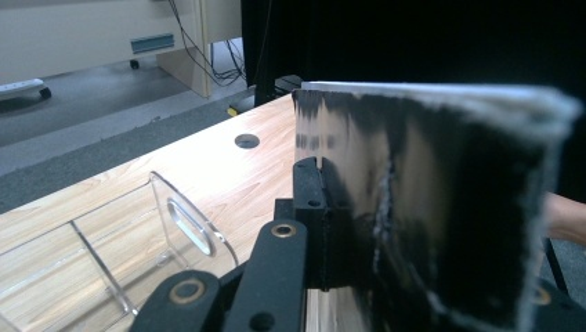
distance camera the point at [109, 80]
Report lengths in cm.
186.5 cm
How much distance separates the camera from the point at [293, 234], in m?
0.072 m
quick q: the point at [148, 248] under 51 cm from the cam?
yes
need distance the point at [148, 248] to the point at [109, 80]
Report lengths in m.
1.866 m
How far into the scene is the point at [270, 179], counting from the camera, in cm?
52.5 cm
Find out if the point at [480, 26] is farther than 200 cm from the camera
no
